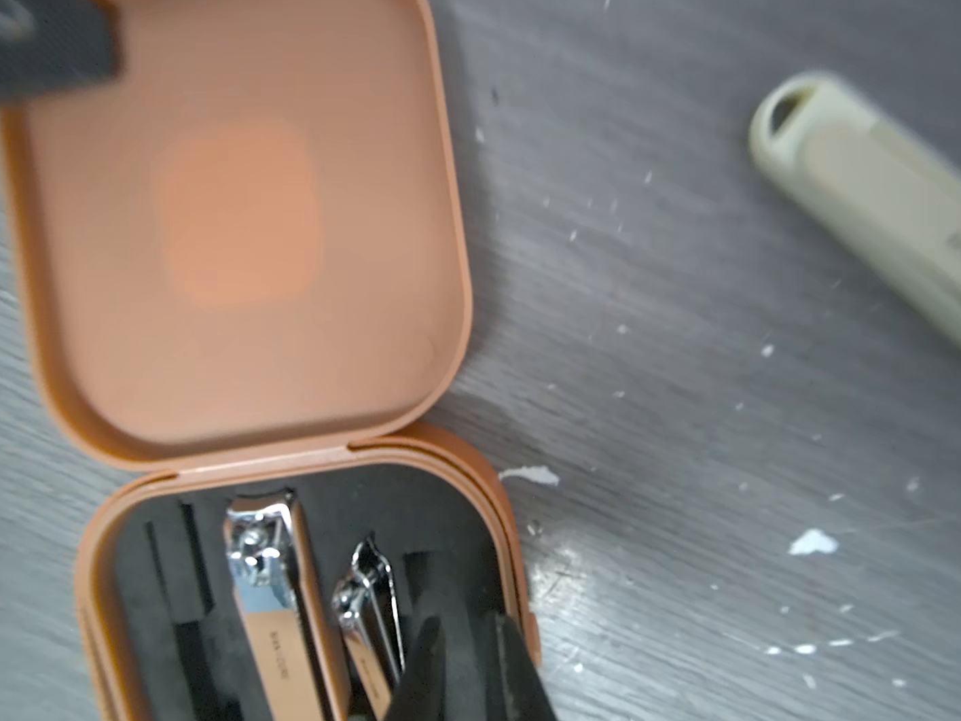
[request] Should the tan case at [235, 196] be moved right in order to line up with the stationary gripper?
[A] Yes [B] No
[reply] A
[request] Quick one: down or up in the image to get the gripper lined up with the tan case at [235, 196]?
[A] down [B] up
[reply] B
